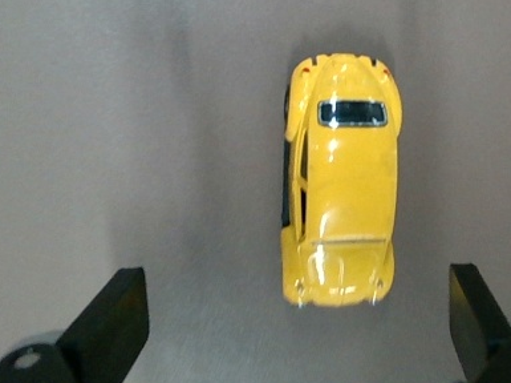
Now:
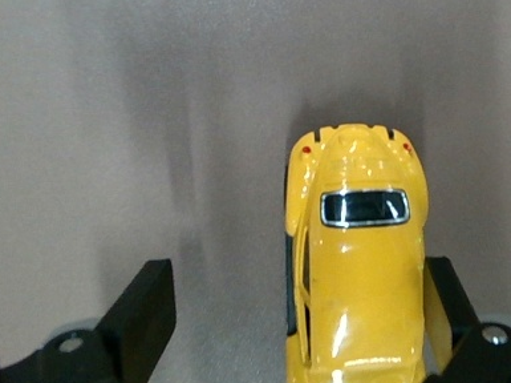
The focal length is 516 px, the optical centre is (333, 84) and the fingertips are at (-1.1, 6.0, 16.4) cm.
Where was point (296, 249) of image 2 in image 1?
[295, 150]
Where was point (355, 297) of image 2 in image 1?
[341, 183]
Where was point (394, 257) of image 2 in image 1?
[373, 152]
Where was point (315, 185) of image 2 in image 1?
[313, 95]
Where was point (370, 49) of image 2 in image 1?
out of view
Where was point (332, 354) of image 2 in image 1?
[321, 230]
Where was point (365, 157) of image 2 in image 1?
[353, 76]
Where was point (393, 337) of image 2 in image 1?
[369, 218]
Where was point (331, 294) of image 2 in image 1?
[323, 179]
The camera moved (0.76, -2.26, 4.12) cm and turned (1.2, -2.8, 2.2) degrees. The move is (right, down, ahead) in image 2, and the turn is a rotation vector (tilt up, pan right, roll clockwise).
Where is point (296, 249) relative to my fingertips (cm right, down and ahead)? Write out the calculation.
In image 1: (295, 150)
Lens distortion: small
With the camera's turn undone = (295, 150) rotated by (-1.2, 2.8, -2.2) degrees = (323, 162)
Shift in y = 162 - 249 = -87 px
Pixels from centre = 162 - 84 = 78 px
Depth = (focal length * move down - pixels from centre * move ahead) / shift = (516 * (-2.26) - 78 * 4.12) / (-87) = (-1166.16 - 321.36) / (-87) = -1487.52 / (-87) = 17.1 cm
Right of the camera = (x - centre x) * depth / focal length = (296 - 333) * 17.1 / 516 = -1.2 cm
Down from the camera = (y - centre y) * depth / focal length = (249 - 84) * 17.1 / 516 = 5.5 cm
From the fingertips = (right, down, depth) - fingertips = (-1.2, 5.5, 17.1) - (-1.1, 6.0, 16.4) = (-0.1, -0.5, 0.7) cm
Would closing now pinch that exact spot? maybe
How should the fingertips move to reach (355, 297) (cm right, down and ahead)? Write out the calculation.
In image 1: (341, 183)
Lens distortion: small
With the camera's turn undone = (341, 183) rotated by (-1.2, 2.8, -2.2) degrees = (370, 194)
Shift in y = 194 - 297 = -103 px
Pixels from centre = 194 - 84 = 110 px
Depth = (focal length * move down - pixels from centre * move ahead) / shift = (516 * (-2.26) - 110 * 4.12) / (-103) = (-1166.16 - 453.2) / (-103) = -1619.36 / (-103) = 15.7 cm
Right of the camera = (x - centre x) * depth / focal length = (355 - 333) * 15.7 / 516 = 0.7 cm
Down from the camera = (y - centre y) * depth / focal length = (297 - 84) * 15.7 / 516 = 6.5 cm
From the fingertips = (right, down, depth) - fingertips = (0.7, 6.5, 15.7) - (-1.1, 6.0, 16.4) = (1.8, 0.5, -0.7) cm
Would closing now pinch that exact spot? yes
